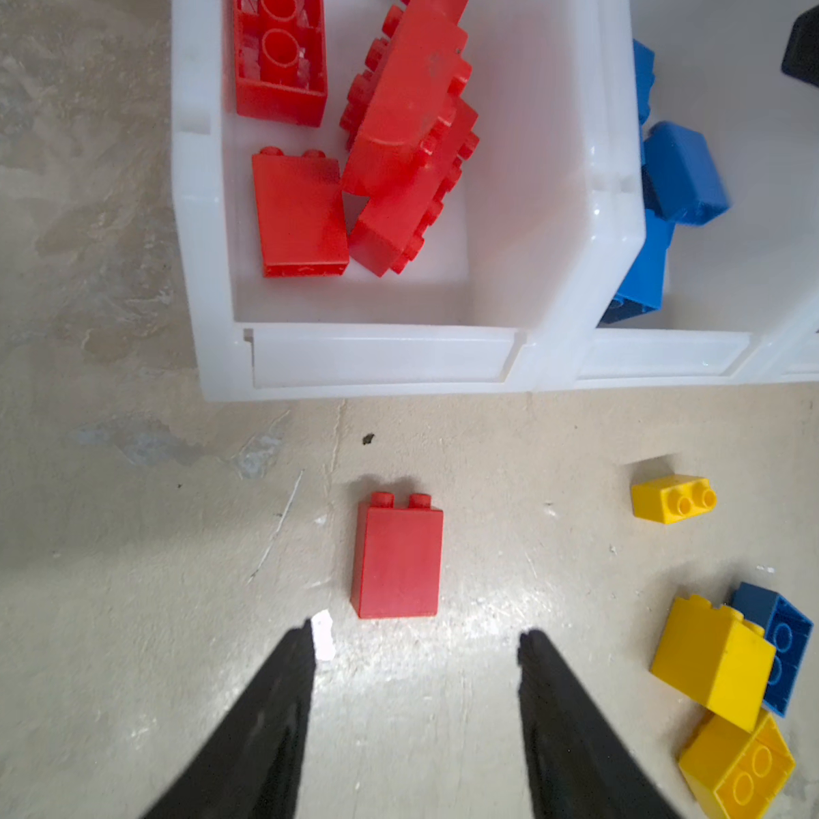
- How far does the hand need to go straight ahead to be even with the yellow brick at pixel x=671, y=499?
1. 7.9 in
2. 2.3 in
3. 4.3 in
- 3. 4.3 in
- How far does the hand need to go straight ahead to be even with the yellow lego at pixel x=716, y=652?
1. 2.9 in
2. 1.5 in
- 1. 2.9 in
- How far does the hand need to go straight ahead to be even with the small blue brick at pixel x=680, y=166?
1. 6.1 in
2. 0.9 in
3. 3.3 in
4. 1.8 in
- 1. 6.1 in
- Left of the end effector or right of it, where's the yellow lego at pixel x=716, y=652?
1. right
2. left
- 1. right
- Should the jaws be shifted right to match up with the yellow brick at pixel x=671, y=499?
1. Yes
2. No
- 1. Yes
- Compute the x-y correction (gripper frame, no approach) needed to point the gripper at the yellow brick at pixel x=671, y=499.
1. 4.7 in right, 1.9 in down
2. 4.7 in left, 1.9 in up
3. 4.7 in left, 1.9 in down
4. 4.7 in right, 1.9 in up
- 1. 4.7 in right, 1.9 in down
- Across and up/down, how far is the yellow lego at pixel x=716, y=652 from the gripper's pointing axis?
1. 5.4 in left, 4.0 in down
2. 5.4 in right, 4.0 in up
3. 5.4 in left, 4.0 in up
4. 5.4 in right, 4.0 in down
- 4. 5.4 in right, 4.0 in down
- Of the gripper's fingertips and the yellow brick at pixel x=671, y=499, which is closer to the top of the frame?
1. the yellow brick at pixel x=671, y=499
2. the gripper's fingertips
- 1. the yellow brick at pixel x=671, y=499
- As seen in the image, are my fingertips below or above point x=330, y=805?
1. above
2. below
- 1. above
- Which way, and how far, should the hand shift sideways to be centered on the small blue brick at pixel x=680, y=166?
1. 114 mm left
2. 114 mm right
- 2. 114 mm right
